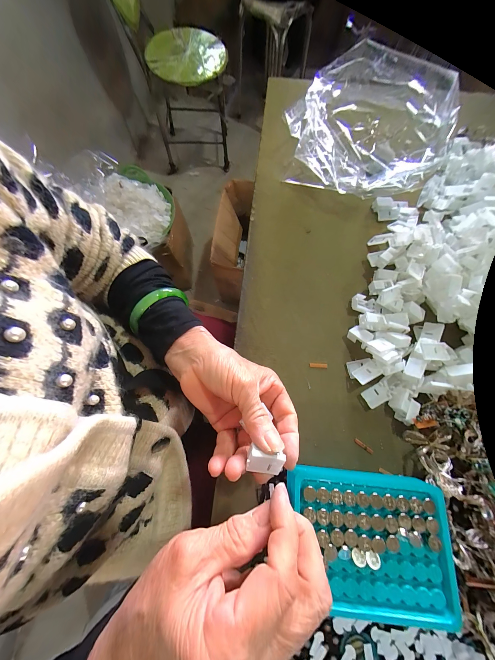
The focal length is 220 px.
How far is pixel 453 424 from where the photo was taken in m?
0.229

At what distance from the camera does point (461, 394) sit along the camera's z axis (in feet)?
0.795

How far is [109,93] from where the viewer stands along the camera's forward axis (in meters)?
1.034

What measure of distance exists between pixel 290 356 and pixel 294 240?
0.571ft

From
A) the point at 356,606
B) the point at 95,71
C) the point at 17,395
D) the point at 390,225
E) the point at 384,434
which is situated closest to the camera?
the point at 17,395

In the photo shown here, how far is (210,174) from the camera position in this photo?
1.294m

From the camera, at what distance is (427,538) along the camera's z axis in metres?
0.184

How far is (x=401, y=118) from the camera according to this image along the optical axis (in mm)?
340

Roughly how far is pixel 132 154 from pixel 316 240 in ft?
4.686

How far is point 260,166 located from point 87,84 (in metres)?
1.203

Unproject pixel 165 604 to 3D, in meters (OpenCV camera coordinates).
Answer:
(-0.042, 0.140, 0.112)

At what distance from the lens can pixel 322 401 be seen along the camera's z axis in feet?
0.838

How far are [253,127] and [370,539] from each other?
193.0 cm

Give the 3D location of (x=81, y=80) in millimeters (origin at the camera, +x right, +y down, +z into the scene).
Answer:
(-701, -1054, 925)

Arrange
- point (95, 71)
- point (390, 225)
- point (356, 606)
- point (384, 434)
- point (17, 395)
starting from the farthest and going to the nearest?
point (95, 71) → point (390, 225) → point (384, 434) → point (356, 606) → point (17, 395)

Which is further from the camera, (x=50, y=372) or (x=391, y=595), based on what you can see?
(x=391, y=595)

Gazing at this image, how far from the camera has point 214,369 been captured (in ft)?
0.617

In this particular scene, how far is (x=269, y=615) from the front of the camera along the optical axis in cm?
10.0

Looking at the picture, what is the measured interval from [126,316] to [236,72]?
5.813 feet

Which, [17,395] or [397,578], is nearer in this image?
[17,395]

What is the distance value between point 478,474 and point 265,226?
0.376 meters

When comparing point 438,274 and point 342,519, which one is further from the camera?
point 438,274

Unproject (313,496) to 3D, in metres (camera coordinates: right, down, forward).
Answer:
(0.058, 0.146, 0.192)
